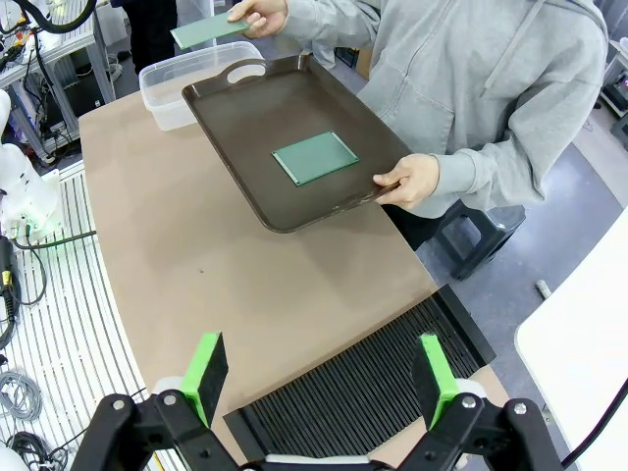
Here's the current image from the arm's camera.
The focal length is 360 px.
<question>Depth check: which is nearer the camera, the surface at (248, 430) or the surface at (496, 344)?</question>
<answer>the surface at (248, 430)</answer>
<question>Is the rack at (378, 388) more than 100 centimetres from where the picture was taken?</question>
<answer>no</answer>
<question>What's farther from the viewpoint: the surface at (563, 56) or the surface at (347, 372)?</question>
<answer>the surface at (347, 372)</answer>
